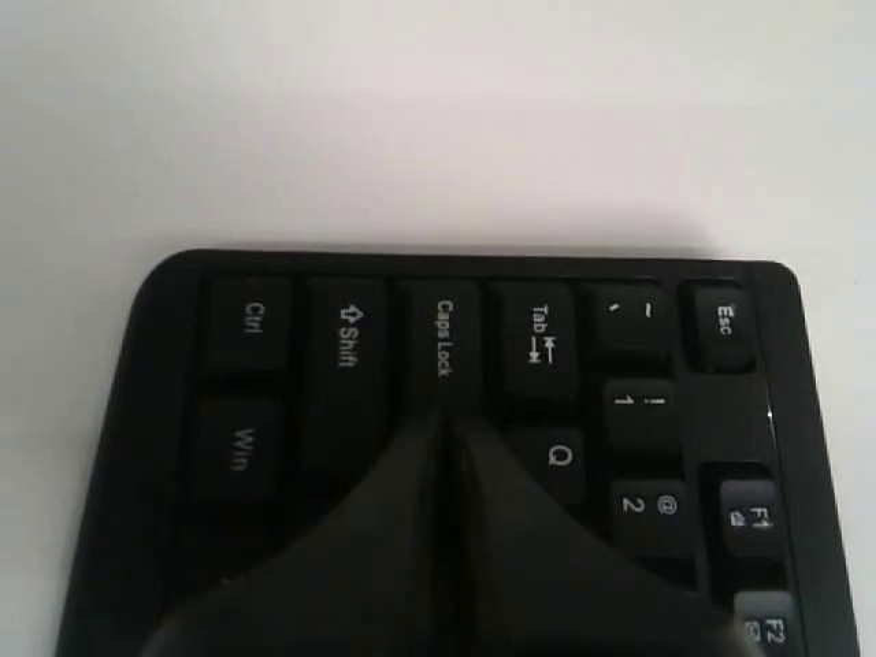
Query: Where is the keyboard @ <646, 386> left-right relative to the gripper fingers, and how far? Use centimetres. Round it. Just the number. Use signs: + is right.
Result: +4
